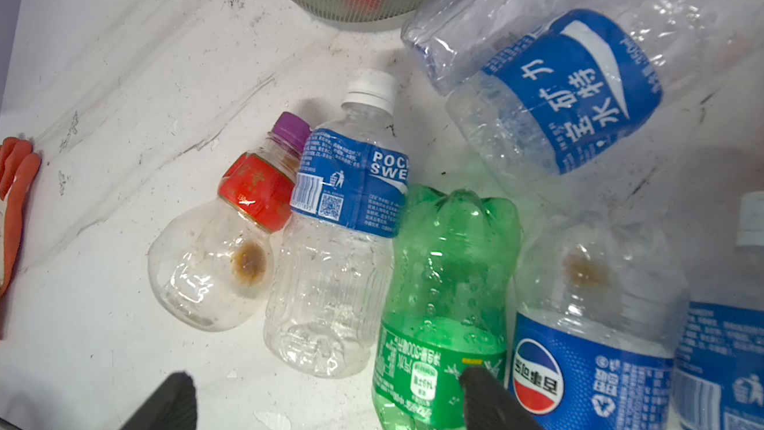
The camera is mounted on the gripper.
In the camera view, which way is the small red-labelled bottle at (209, 253) from the green bottle at (443, 323): left or right?
left
In the picture, does the path from the small red-labelled bottle at (209, 253) to the green bottle at (443, 323) go down or up?
down
